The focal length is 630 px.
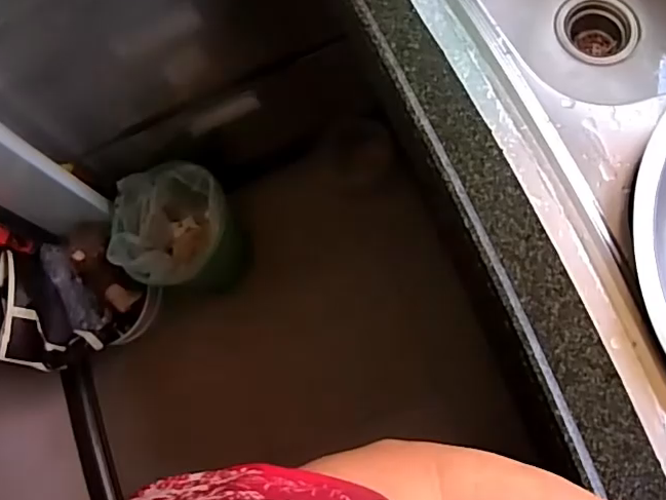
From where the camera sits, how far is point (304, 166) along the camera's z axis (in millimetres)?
1416

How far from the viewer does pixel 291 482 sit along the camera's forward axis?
248 mm

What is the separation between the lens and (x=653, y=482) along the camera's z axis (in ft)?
1.331

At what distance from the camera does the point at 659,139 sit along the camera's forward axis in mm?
452

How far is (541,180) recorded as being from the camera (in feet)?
1.612

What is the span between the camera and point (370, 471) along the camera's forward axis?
29.6 centimetres

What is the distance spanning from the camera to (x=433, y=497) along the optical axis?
30.0 cm

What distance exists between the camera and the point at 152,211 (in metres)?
1.228

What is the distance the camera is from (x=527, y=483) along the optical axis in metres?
0.315
